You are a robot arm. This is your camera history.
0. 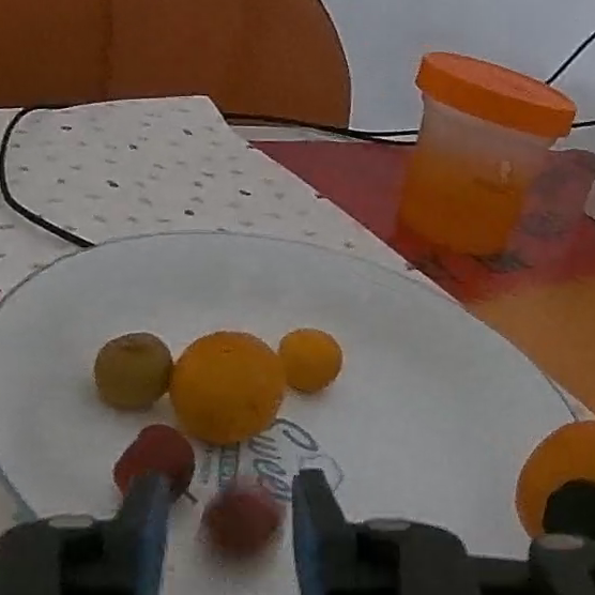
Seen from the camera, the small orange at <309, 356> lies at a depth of 30.0 centimetres.
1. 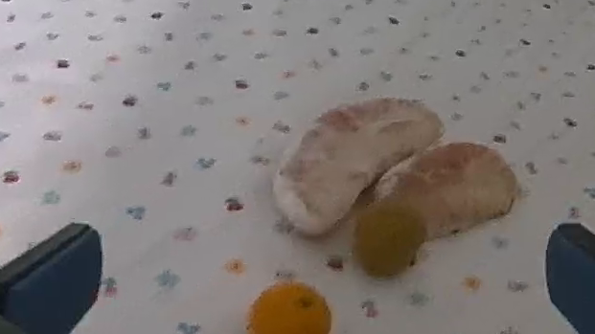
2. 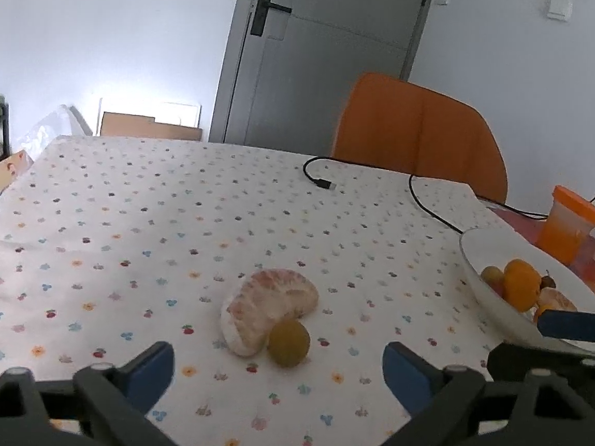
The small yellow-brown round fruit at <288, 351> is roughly 2.8 centimetres across.
